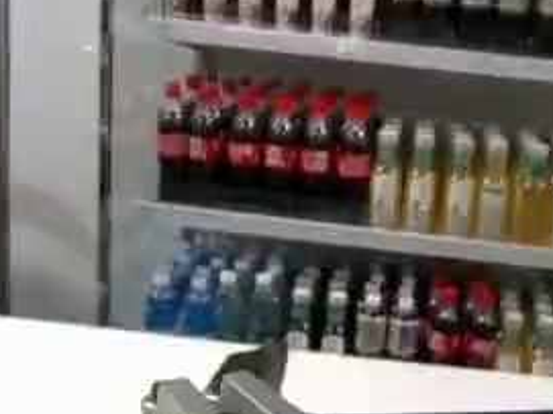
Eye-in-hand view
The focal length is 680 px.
the point at (139,25) distance to camera = 1.35 m.
depth to the point at (333,119) = 1.36 m.
the point at (296,111)–the point at (139,25) distance = 0.33 m.
depth of the point at (11,80) = 2.11 m.
depth reading for the point at (111,180) = 1.35 m.
farther from lens, the point at (325,376) or the point at (252,227) = The point at (252,227).
the point at (296,111) depth (from camera) = 1.37 m.
distance between the point at (11,80) and the point at (333,119) = 1.16 m.
